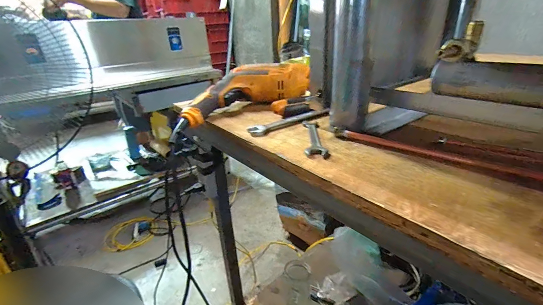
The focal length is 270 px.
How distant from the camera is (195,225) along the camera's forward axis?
4.597 feet

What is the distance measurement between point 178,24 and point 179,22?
0.017 metres

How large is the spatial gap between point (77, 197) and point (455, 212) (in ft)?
4.860

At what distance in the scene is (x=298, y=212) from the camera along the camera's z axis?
46.59 inches

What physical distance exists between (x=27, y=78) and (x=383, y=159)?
4.813ft

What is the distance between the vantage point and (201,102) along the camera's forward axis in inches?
18.18

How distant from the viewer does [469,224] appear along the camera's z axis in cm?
20.1

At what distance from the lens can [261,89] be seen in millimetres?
517

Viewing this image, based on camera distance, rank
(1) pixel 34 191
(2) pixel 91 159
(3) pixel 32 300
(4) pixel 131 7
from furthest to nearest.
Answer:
(4) pixel 131 7 → (2) pixel 91 159 → (1) pixel 34 191 → (3) pixel 32 300

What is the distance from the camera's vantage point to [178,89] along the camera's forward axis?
1.426m

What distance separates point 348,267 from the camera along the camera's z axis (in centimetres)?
74.6

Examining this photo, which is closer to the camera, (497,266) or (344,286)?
(497,266)

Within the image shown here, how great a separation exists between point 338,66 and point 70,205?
138.4 cm

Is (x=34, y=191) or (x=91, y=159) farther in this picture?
(x=91, y=159)

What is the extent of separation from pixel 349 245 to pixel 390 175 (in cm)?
53.9

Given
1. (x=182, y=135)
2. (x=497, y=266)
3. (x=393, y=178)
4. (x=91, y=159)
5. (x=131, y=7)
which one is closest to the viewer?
(x=497, y=266)

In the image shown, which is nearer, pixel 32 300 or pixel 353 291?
pixel 353 291

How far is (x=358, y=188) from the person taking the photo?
0.831ft

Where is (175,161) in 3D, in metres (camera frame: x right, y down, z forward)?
(-0.545, 0.051, 1.542)

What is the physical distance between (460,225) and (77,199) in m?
1.484

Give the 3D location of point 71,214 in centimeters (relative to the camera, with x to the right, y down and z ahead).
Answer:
(-90.7, 28.4, 123.0)

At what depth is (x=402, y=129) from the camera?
382mm

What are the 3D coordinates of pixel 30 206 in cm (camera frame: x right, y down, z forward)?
(-109.8, 24.5, 123.5)
